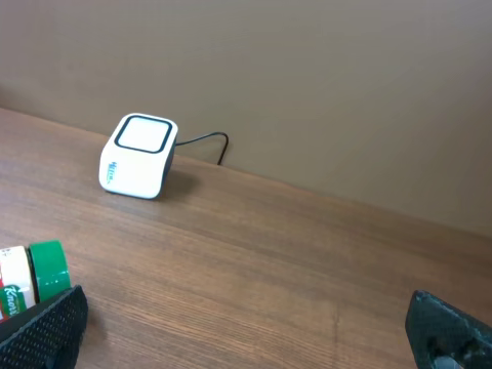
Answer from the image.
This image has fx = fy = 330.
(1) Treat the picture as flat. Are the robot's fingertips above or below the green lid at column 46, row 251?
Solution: Below
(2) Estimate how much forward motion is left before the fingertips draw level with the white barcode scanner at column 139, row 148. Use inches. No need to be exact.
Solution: About 15in
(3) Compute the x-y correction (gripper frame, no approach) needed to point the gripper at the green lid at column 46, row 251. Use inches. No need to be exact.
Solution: Left by 6in, down by 3in
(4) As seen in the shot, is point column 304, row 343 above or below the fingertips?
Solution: Below
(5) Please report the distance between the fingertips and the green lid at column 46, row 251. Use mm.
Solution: About 224mm
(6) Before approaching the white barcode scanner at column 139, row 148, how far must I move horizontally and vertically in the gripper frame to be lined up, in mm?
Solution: Left by 155mm, down by 79mm
